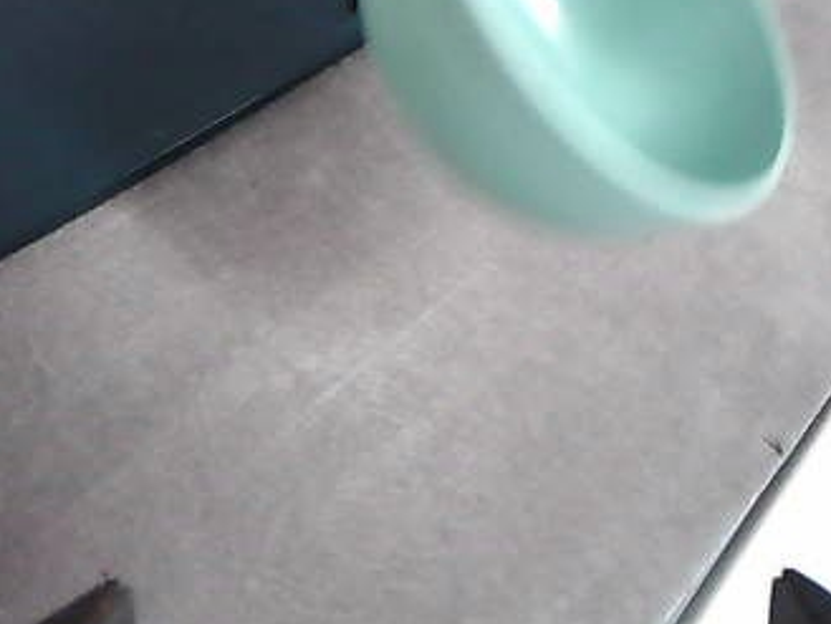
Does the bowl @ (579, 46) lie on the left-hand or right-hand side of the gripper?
Right.
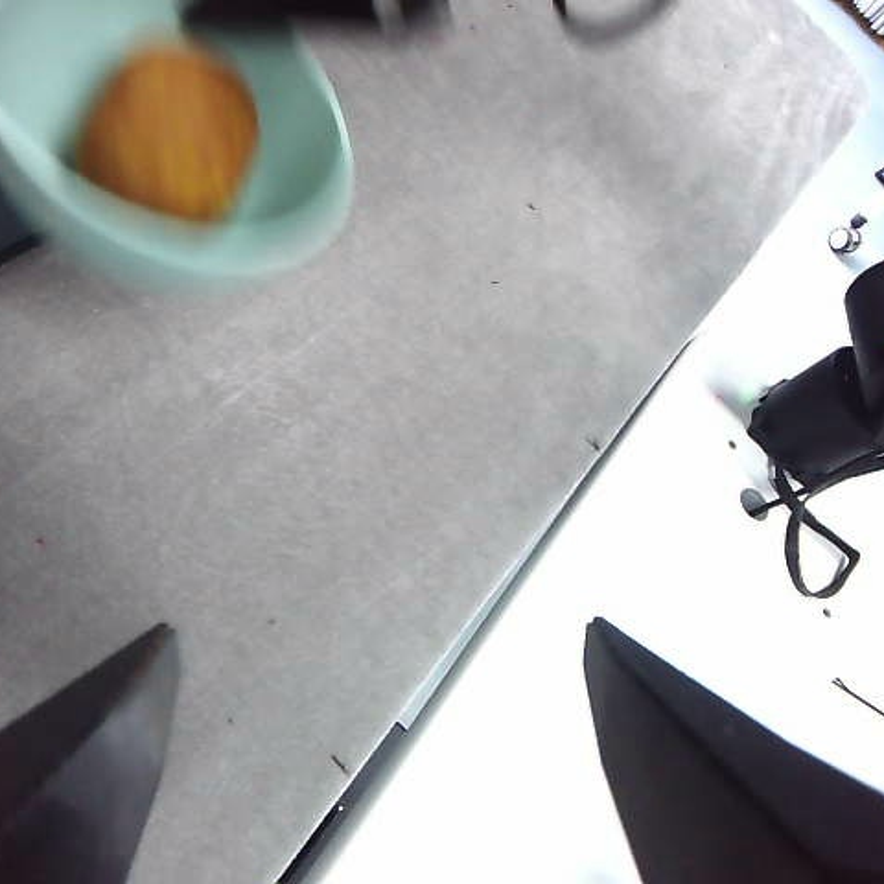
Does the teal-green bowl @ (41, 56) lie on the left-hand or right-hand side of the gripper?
Left.
